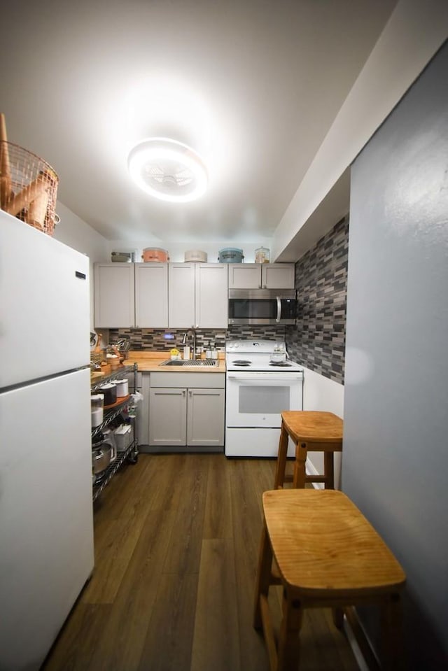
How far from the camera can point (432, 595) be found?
0.55 m

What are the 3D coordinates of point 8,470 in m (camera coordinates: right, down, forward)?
(-0.63, 0.40, 0.62)

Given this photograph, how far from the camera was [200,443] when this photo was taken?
2.11 m

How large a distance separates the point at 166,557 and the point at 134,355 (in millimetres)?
2074

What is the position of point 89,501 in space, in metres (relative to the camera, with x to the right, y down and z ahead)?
(-0.65, 0.80, 1.02)

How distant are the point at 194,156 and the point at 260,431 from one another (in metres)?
2.16

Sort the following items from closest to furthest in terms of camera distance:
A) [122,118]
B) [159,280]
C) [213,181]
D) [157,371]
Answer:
[122,118], [213,181], [157,371], [159,280]

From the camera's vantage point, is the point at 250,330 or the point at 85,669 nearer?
the point at 85,669

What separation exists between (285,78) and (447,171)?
0.90m

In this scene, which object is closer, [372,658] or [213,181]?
[372,658]

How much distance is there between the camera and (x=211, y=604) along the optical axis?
965mm

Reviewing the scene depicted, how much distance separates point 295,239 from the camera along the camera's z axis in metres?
1.88

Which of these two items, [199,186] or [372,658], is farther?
[199,186]

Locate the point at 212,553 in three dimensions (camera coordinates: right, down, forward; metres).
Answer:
(-0.06, 1.22, 1.18)

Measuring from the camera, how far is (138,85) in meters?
0.98

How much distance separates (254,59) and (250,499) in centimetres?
245

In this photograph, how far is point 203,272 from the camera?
2523 mm

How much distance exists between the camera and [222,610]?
3.10 ft

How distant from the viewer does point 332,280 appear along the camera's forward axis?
163cm

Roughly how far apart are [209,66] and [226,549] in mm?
2403

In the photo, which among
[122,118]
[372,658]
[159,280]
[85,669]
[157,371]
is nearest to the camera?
[372,658]

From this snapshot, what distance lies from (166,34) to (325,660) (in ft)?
8.13

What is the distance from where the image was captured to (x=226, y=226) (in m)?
2.37
